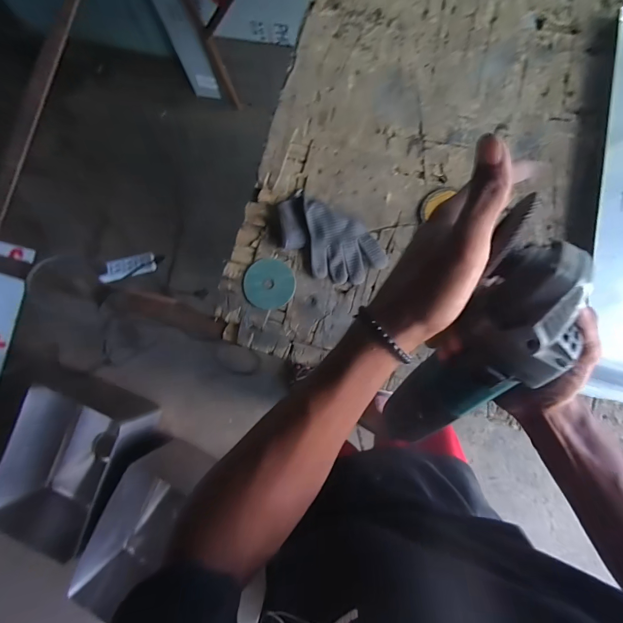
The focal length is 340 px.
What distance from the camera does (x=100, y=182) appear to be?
5.063 ft

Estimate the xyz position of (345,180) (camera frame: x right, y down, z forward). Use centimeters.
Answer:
(6.0, -23.2, 59.6)

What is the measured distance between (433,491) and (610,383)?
13.00 inches

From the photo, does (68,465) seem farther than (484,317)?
Yes

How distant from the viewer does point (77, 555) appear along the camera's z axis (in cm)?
116.4

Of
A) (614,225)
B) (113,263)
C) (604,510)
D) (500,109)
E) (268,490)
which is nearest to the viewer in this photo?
(268,490)

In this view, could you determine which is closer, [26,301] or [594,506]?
[594,506]

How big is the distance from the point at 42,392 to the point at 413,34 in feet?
5.157

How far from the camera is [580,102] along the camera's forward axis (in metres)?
0.551

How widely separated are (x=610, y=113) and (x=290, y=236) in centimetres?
54.3

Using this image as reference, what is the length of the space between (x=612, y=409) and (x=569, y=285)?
0.463 metres

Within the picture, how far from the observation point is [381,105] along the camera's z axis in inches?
23.54

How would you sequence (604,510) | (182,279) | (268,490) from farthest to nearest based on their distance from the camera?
(182,279) > (604,510) > (268,490)

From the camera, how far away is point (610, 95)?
0.534 metres

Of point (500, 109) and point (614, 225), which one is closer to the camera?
point (614, 225)

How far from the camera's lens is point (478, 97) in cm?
57.6

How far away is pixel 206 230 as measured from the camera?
1367mm

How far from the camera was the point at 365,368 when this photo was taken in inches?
8.73

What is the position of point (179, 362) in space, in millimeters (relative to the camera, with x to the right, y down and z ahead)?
(-567, 219, 1442)

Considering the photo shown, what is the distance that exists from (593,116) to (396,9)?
38.3 centimetres

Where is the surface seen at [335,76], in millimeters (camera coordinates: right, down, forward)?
(44, -426, 609)

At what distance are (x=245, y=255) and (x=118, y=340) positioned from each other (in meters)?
1.166

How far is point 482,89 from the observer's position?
1.895 feet
